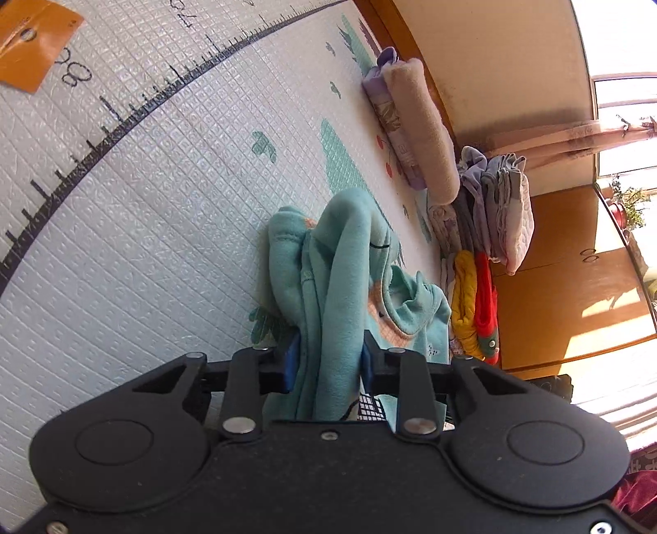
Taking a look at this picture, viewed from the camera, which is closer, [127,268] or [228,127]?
[127,268]

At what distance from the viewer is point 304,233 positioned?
17.2cm

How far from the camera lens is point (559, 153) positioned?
122.3 centimetres

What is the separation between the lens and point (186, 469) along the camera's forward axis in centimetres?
4.4

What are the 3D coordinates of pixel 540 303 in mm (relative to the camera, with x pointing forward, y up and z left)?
(1254, -193, -1051)

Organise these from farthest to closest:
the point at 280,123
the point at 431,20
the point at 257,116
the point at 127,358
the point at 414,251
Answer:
the point at 431,20 → the point at 414,251 → the point at 280,123 → the point at 257,116 → the point at 127,358

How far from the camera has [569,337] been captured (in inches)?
42.03

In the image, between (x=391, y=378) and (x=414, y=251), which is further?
(x=414, y=251)

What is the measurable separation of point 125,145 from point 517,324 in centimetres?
157.5

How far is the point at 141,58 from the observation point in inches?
4.31

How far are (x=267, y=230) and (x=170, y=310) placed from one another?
0.271 feet

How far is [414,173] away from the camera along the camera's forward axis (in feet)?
1.650

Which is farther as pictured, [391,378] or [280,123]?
[280,123]

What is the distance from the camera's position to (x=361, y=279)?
0.454ft

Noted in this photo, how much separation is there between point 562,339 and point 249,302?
1.488 meters

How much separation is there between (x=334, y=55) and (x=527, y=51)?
1389 mm

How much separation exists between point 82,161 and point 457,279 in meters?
0.640

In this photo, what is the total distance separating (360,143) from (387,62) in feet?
0.910

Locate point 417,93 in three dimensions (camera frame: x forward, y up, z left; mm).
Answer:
(389, 254, -130)

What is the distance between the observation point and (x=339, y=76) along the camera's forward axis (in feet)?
1.158

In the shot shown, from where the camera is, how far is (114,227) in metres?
0.099

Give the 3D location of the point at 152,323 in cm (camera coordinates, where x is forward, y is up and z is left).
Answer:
(10.8, -2.4, 7.2)

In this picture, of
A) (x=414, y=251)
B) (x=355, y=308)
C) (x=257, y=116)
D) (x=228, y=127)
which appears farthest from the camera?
(x=414, y=251)
